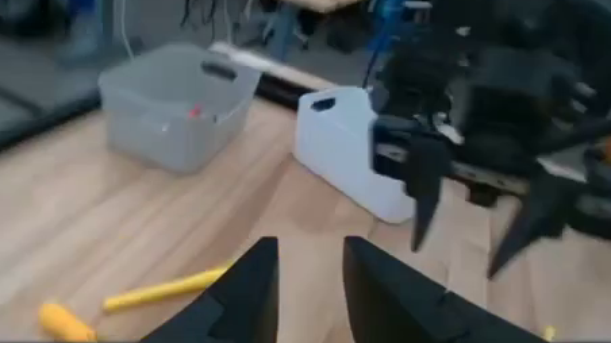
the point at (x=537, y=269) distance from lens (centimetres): 52.9
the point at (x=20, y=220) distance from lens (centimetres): 38.1
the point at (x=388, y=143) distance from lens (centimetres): 35.3
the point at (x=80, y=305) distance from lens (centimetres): 32.7
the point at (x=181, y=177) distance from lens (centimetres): 50.0
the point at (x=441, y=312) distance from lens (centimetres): 6.8
